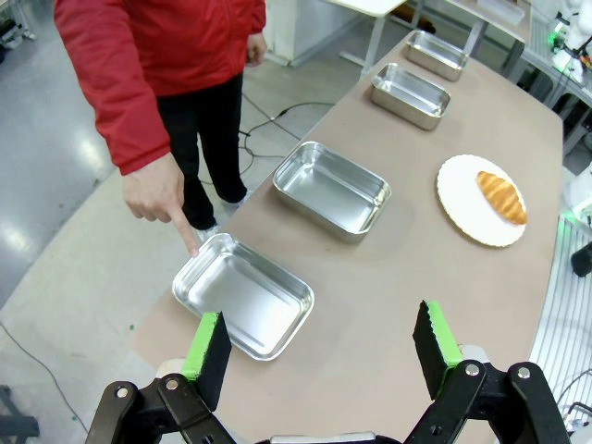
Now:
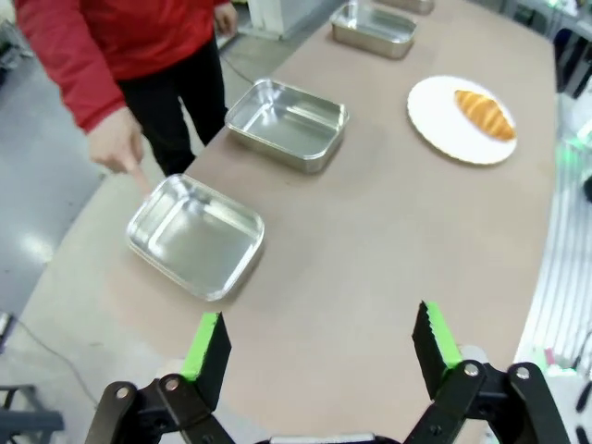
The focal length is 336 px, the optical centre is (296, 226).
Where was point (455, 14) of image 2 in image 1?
[480, 84]
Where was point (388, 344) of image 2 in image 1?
[408, 404]
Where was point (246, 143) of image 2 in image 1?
[291, 205]
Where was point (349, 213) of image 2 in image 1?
[382, 285]
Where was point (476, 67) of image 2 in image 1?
[496, 144]
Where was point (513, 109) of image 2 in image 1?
[525, 191]
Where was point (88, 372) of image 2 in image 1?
[67, 382]
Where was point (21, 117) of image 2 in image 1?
[17, 104]
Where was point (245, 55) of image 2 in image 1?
[252, 77]
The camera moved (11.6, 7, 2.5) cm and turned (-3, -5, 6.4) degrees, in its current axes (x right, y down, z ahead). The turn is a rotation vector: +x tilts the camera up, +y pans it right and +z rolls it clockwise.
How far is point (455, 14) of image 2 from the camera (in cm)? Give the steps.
Match in image 1: (480, 84)
Lens distortion: too large to triangulate
Depth ~ 74.6 cm
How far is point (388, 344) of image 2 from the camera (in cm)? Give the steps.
Match in image 1: (408, 404)
Lens distortion: too large to triangulate
Depth ~ 41.4 cm
